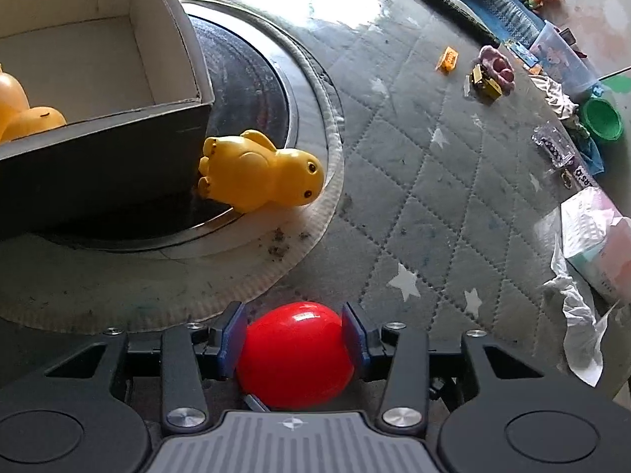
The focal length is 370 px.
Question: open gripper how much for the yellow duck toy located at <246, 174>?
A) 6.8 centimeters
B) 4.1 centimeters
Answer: B) 4.1 centimeters

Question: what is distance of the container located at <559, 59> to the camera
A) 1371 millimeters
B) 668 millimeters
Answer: A) 1371 millimeters

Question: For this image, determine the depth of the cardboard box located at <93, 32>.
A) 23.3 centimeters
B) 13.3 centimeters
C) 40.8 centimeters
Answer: A) 23.3 centimeters

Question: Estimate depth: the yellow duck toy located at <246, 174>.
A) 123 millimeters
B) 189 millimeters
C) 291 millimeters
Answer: B) 189 millimeters

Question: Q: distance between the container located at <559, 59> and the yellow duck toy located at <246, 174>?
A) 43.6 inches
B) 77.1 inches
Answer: B) 77.1 inches

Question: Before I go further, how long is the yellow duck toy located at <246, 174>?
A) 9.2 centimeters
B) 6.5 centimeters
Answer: B) 6.5 centimeters

